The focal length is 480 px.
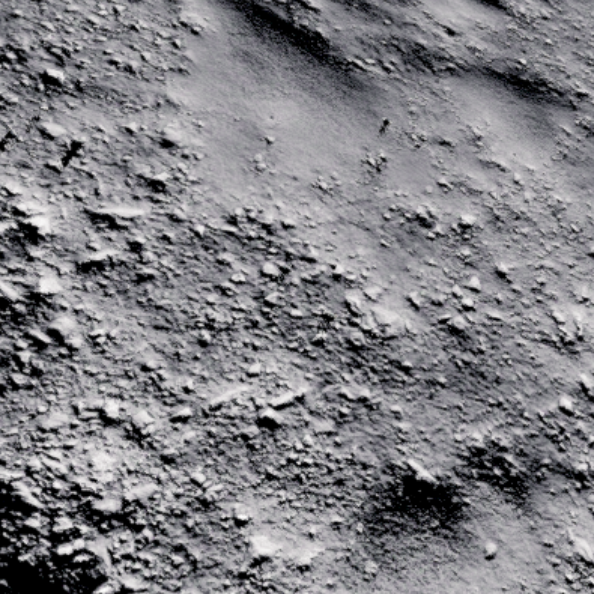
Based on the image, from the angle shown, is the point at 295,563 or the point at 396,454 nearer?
the point at 295,563

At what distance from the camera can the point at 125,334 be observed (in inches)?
78.6

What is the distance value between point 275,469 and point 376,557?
49 cm

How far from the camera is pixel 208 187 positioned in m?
2.42

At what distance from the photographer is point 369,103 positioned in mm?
2949

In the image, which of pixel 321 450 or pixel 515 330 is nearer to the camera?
pixel 321 450

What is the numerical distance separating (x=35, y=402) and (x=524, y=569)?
1922 millimetres

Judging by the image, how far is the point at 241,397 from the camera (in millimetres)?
1950

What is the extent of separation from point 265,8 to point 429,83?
116cm

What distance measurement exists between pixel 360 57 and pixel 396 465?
101 inches

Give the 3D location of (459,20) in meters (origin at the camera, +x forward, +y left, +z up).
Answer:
(3.62, -1.28, 2.16)

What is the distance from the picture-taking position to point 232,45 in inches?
116

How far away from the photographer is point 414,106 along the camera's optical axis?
3.02 metres

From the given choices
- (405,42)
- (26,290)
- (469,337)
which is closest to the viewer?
(26,290)

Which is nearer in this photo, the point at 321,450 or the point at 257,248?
the point at 321,450

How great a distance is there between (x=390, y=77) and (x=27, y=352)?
2.58 metres

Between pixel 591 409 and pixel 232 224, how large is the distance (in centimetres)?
197

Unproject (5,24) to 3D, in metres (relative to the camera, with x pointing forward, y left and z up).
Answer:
(2.66, 1.43, 1.36)

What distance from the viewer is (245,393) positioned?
1963 millimetres

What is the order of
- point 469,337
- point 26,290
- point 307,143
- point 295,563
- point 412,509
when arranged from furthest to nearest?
point 307,143 → point 469,337 → point 26,290 → point 412,509 → point 295,563

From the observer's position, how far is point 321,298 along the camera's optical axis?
7.34 feet

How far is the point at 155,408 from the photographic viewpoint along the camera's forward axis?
1.88 meters

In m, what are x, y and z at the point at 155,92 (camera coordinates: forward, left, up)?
(2.64, 0.71, 1.06)
